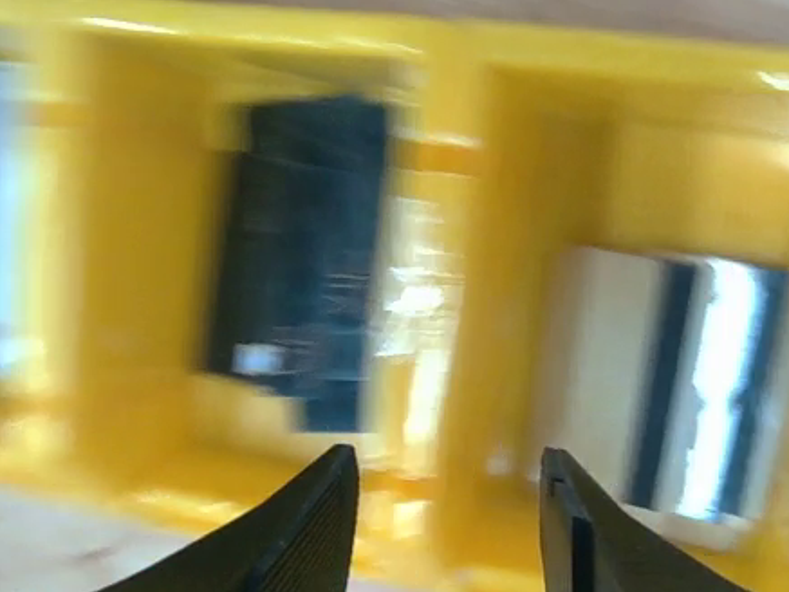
Which direction, left or right, aligns the end effector with the yellow three-compartment bin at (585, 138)? Answer: right
How far forward must the end effector still travel before its fingertips draw even with the yellow three-compartment bin, in mm? Answer: roughly 140mm
